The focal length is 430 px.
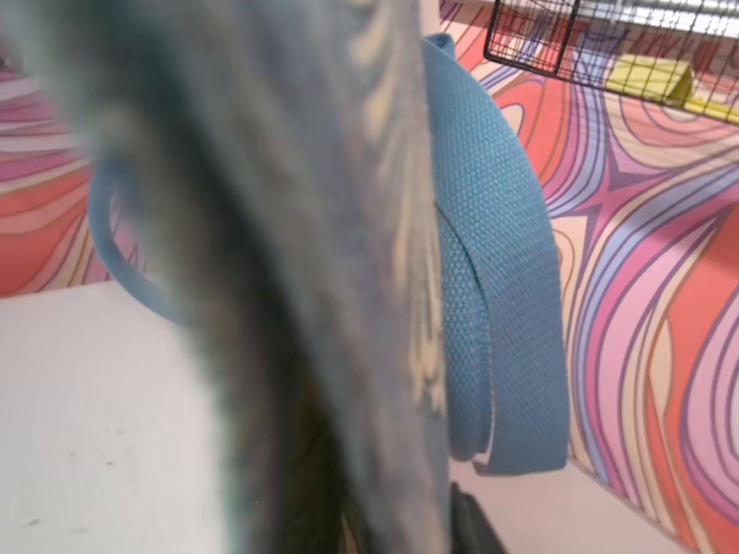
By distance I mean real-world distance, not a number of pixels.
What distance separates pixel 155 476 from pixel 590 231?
52.0cm

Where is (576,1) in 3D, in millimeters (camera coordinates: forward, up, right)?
(428, 261, 211)

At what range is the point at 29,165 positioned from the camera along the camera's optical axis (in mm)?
562

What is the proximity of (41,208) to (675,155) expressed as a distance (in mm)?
766

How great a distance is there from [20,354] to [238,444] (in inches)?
22.37

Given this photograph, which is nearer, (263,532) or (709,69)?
(263,532)

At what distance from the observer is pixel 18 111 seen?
53.5cm

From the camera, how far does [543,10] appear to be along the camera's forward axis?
17.74 inches

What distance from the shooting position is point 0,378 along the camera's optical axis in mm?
463

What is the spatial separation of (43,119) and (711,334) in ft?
2.64

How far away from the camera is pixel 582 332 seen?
0.53m

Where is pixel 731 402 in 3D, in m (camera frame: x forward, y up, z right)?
(0.428, -0.121, 0.374)

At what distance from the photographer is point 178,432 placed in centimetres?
44.6

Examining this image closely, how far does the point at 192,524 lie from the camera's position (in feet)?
1.22

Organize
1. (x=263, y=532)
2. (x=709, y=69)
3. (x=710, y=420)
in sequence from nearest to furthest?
(x=263, y=532), (x=709, y=69), (x=710, y=420)

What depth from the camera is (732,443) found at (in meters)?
0.43

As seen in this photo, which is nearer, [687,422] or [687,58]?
[687,58]
